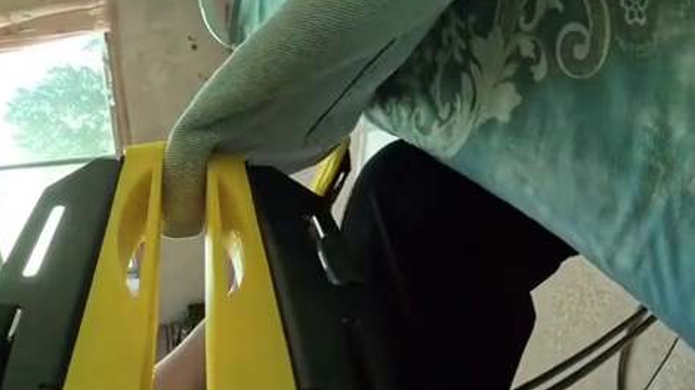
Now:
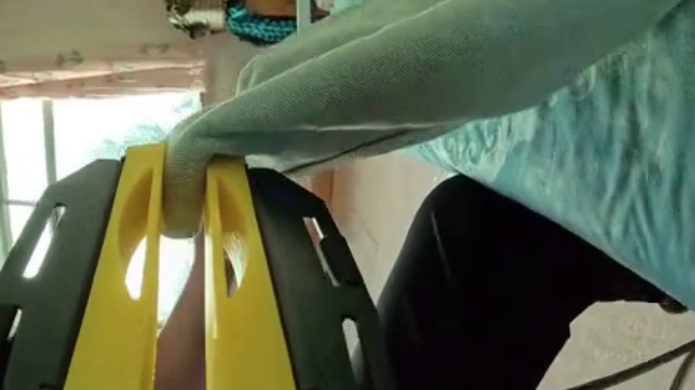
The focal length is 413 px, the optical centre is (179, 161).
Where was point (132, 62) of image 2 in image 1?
[29, 10]
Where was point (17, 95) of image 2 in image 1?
out of view
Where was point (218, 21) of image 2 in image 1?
out of view
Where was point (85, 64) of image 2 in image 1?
out of view
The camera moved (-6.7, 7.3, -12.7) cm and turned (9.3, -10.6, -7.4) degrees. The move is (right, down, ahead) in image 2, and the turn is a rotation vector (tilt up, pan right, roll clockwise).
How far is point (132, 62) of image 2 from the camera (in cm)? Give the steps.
Match in image 1: (29, 10)
Lens distortion: too large to triangulate
Depth by eye ≈ 386.2 cm
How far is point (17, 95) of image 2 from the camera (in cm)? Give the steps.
Match in image 1: out of view, so can't triangulate
Depth by eye ≈ 416.6 cm
